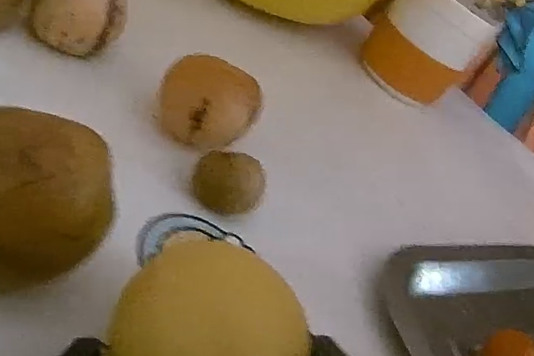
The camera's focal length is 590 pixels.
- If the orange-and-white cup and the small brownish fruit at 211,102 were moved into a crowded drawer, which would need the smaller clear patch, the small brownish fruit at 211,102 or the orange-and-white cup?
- The small brownish fruit.
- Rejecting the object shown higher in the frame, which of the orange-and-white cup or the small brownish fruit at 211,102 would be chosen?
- The small brownish fruit.
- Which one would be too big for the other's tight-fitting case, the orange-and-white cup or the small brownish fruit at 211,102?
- The orange-and-white cup.
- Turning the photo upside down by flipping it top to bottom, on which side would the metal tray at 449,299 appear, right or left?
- Right.
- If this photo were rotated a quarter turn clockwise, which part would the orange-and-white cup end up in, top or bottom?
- Bottom.
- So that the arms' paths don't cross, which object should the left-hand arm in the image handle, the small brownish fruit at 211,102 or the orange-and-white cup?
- The small brownish fruit.
